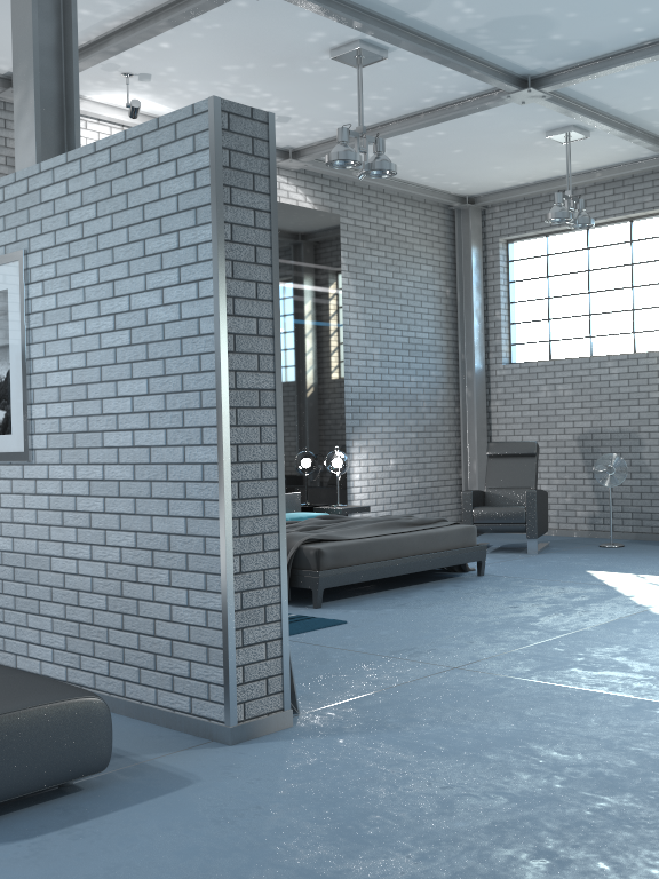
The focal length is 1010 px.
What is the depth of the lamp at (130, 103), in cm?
780.4
